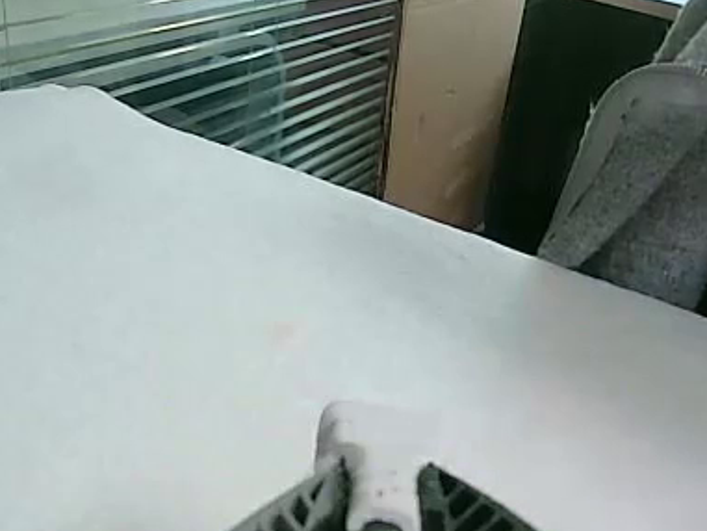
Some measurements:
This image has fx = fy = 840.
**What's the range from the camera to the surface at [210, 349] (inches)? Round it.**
11 inches

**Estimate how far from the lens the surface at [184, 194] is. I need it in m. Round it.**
0.36 metres

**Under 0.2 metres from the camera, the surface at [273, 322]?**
Nope

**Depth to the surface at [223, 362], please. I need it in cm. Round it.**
29 centimetres

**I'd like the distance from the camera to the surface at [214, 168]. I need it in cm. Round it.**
38 centimetres

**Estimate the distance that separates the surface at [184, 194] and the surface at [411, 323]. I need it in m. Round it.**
0.12 metres

